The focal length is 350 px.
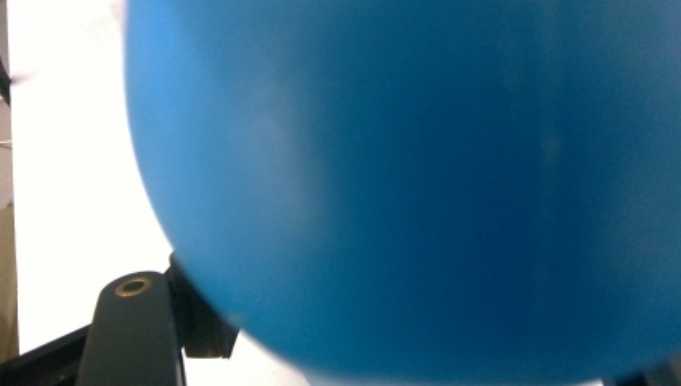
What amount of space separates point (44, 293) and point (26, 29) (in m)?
0.291

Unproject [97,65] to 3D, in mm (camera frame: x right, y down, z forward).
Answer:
(-207, -109, 295)

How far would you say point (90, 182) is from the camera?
226 millimetres

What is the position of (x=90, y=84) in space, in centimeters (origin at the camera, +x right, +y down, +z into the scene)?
(-20.3, -8.8, 28.1)

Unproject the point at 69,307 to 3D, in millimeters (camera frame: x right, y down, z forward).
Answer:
(-141, 60, 181)

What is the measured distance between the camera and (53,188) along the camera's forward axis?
22.4 cm

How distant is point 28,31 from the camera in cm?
33.0

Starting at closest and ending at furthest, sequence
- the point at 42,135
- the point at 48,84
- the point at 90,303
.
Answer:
the point at 90,303 → the point at 42,135 → the point at 48,84

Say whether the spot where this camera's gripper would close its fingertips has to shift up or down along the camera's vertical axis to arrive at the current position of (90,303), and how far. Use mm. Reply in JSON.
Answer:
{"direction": "down", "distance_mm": 51}

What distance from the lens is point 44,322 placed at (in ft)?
0.582

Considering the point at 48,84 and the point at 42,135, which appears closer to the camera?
the point at 42,135

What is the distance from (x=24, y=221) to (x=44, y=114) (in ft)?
0.321

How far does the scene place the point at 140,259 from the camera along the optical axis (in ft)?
0.635

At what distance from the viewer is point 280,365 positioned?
0.162m

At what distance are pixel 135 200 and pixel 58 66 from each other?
17.9cm

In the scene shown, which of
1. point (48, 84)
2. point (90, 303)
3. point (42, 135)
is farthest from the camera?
point (48, 84)

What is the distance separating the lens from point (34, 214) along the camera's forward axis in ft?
0.703

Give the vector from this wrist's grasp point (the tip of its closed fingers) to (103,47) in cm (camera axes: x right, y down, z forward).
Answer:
(-22.0, -13.6, 19.6)

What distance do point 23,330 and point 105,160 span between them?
0.359 ft

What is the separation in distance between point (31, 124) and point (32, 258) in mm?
121

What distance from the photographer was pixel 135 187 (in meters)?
0.222

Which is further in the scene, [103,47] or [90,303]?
[103,47]

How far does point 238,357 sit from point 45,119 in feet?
0.784

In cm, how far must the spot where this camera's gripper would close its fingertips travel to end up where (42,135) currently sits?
26.9

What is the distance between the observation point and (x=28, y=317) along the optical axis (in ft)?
0.589

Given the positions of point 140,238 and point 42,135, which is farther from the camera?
point 42,135
